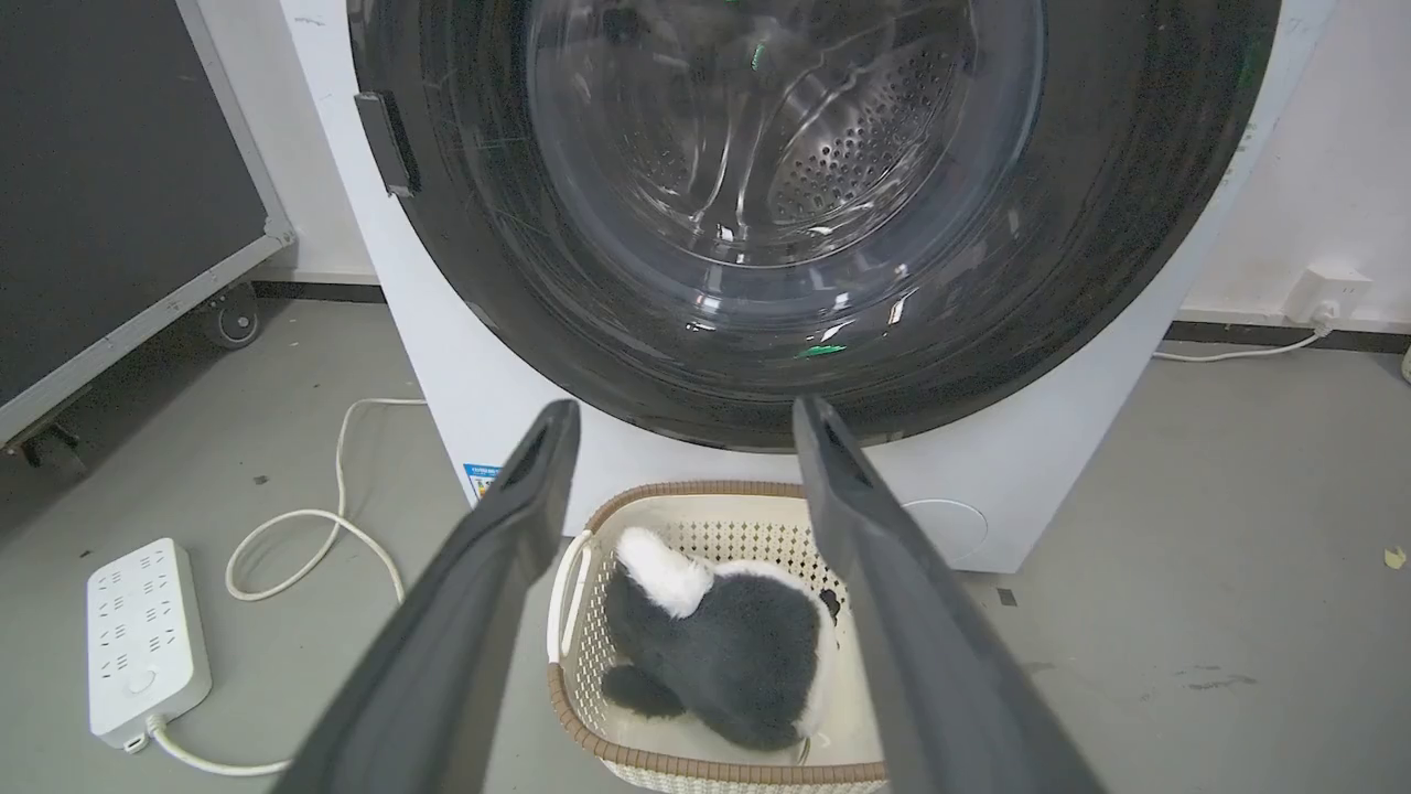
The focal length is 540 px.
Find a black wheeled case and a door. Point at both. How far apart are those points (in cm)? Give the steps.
Black wheeled case: pixel (110, 186), depth ≈ 74.3 cm
Door: pixel (1102, 221), depth ≈ 30.2 cm
Difference across the image ≈ 111.4 cm
Depth difference = 74.3 − 30.2 = 44.1 cm
Total distance = √(difference across the image² + depth difference²) = √(111.4² + 44.1²) = 119.8 cm
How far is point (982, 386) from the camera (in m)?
0.369
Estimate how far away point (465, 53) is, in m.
0.314
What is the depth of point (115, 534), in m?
0.682
